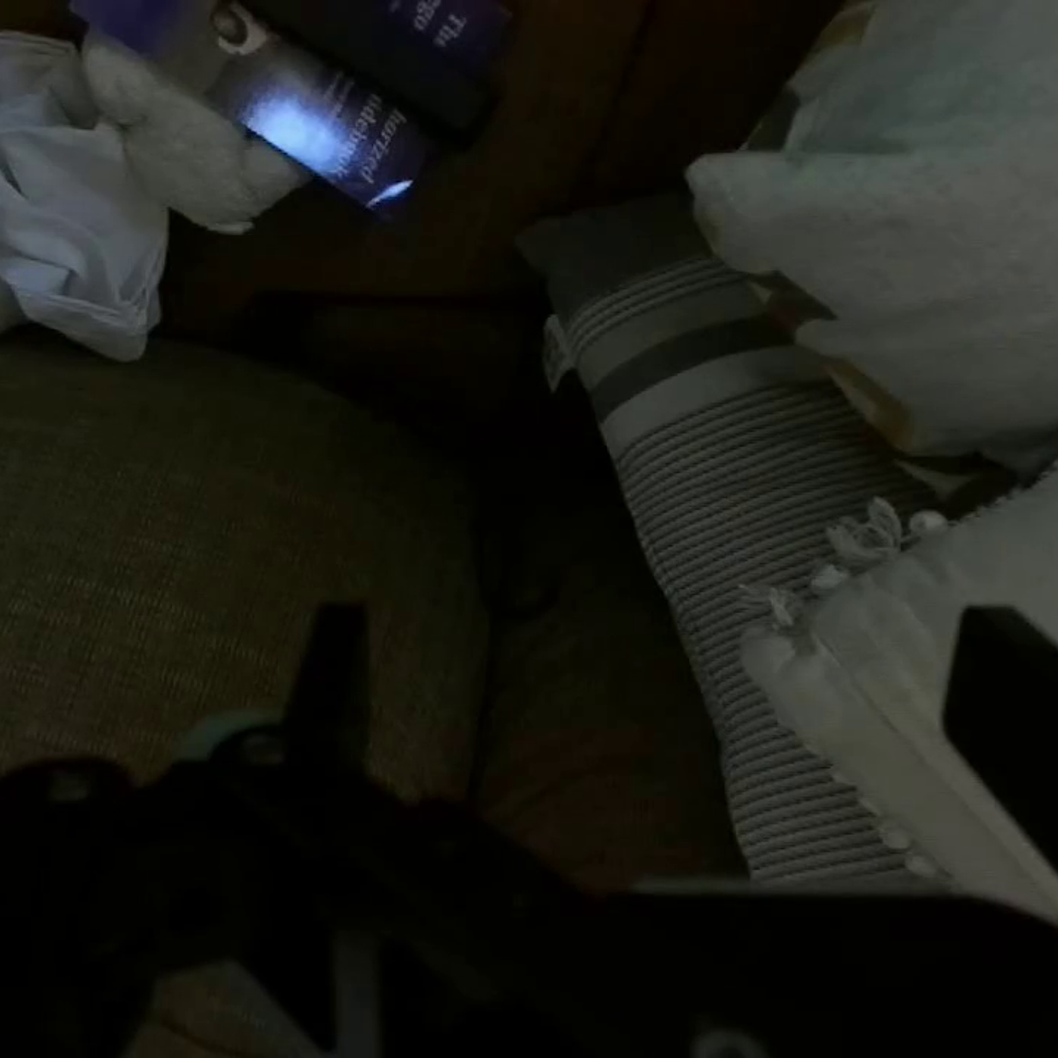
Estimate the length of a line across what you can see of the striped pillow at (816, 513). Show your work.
True size ≈ 15.5 cm
Endpoints: (657, 578), (908, 477)
Apparent size = sqrt((908 - 657)^2 + (578 - 477)^2) = 271 px
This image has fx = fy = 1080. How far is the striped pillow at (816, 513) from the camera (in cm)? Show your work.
Distance from the camera = focal length * true size / apparent size = 1080 * 15.5 / 271 = 61.8 cm
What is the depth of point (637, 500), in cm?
68.4
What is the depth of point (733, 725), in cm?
62.1
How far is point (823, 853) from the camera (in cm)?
56.9
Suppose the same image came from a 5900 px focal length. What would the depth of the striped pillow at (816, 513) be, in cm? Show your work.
Distance from the camera = focal length * true size / apparent size = 5900 * 15.5 / 271 = 337.5 cm
